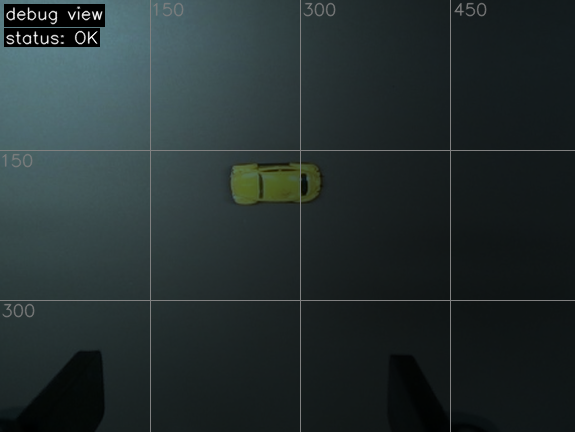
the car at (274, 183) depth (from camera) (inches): 21.9
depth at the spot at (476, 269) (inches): 23.8
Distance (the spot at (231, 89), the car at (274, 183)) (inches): 4.9
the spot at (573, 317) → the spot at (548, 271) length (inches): 2.7
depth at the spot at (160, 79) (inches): 22.3
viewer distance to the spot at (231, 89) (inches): 22.3
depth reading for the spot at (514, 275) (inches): 23.8
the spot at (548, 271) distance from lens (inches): 23.7
